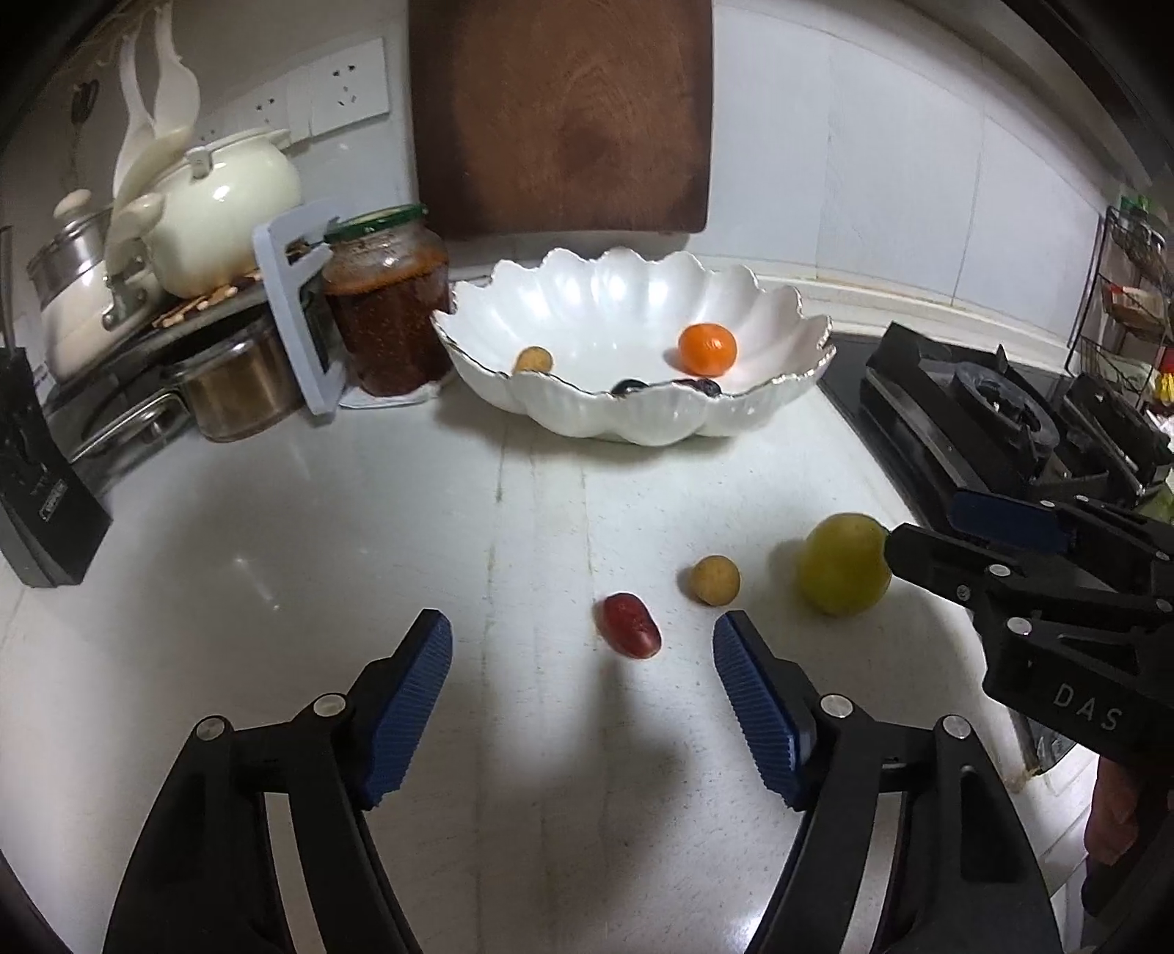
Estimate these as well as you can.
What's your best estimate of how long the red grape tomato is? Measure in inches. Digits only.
1.2
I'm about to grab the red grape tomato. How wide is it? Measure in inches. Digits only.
0.9
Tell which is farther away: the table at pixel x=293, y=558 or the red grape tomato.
table
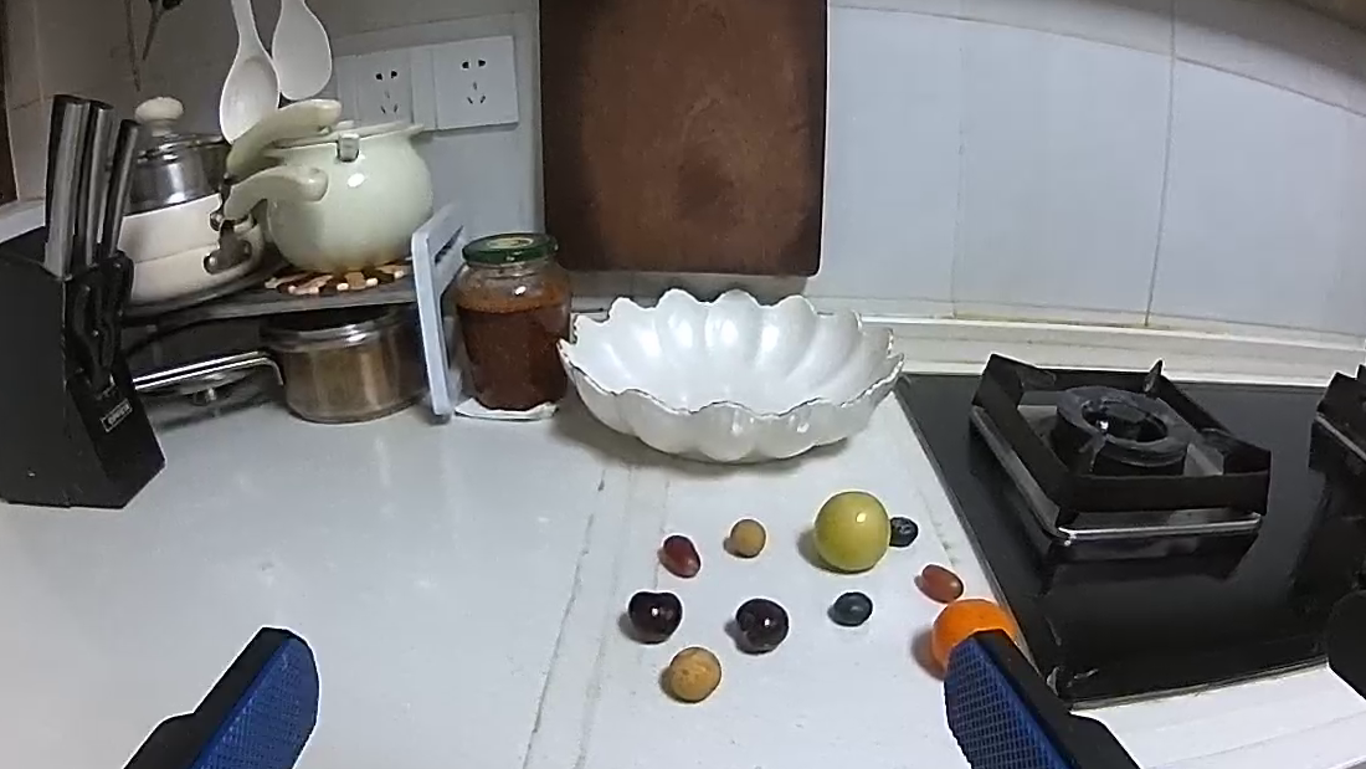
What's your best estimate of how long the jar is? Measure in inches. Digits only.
6.2
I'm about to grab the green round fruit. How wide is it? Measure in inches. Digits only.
1.9
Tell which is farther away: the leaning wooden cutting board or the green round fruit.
leaning wooden cutting board
